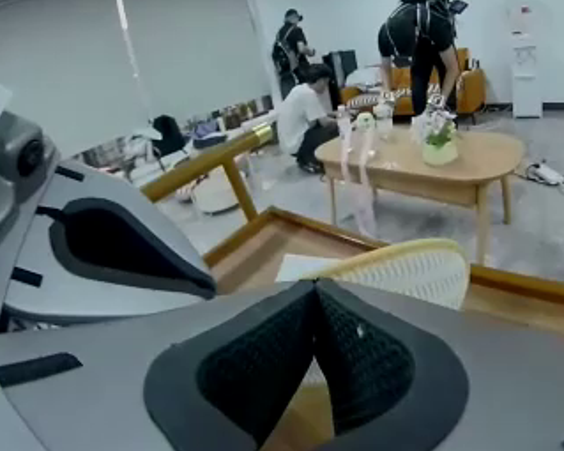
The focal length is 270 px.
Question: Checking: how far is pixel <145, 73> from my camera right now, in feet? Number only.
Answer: 9

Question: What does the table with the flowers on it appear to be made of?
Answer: The table appears to be made of light-coloured wood.

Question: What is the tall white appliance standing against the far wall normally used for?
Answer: It appears to be a water dispenser, which is normally used for providing drinking water.

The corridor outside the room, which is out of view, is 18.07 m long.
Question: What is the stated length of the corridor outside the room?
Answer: 18.07 m

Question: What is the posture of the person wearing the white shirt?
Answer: The person in the white shirt is crouching or squatting close to the floor.

